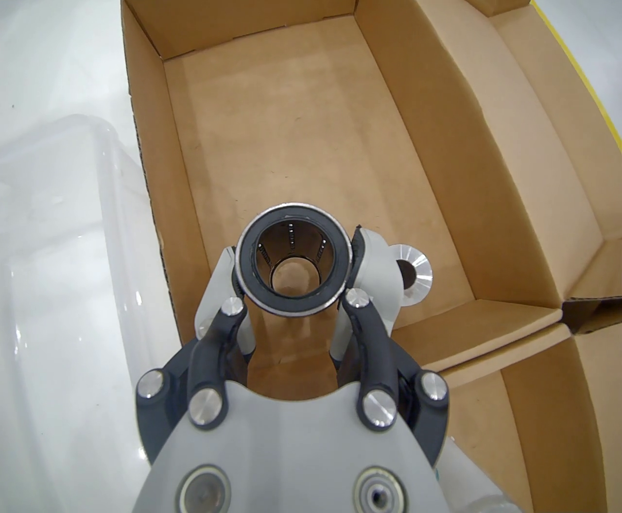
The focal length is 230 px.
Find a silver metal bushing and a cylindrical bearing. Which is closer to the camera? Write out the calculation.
Silver metal bushing: at (415, 275), depth: about 13.7 cm
Cylindrical bearing: at (249, 280), depth: about 10.3 cm
Compare the depths: 10.3 < 13.7
Answer: cylindrical bearing
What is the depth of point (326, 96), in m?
0.210
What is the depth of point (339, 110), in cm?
20.8
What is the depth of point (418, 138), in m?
0.194
